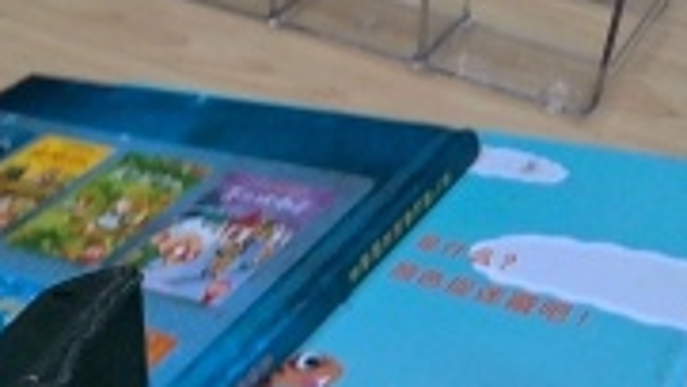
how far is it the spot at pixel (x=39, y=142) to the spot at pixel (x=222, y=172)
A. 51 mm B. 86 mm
B. 86 mm
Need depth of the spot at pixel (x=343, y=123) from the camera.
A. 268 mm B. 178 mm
A. 268 mm
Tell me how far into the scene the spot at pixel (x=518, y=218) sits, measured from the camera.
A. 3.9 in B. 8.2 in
B. 8.2 in
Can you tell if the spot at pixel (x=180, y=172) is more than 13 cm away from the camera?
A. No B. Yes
B. Yes
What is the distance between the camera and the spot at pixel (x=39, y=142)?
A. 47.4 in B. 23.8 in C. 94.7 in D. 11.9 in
D. 11.9 in
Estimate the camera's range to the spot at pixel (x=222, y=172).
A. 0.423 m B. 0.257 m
B. 0.257 m
